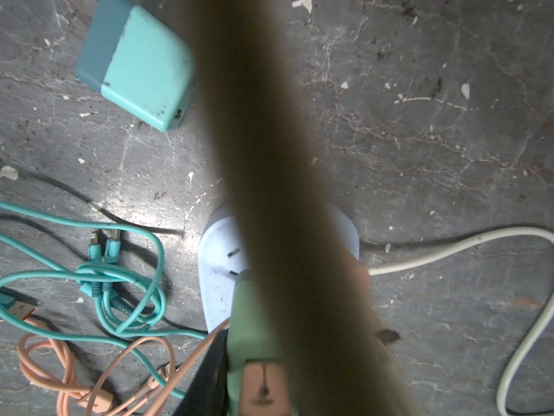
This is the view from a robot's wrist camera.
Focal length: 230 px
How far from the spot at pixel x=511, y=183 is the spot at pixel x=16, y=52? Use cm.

~31.8 cm

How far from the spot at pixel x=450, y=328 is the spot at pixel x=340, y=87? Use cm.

~21.1 cm

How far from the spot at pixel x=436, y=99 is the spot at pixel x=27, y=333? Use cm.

~32.9 cm

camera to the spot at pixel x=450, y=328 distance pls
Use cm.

~21.0 cm

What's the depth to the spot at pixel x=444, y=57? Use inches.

~5.7 in

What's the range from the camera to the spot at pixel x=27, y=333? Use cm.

~16.8 cm

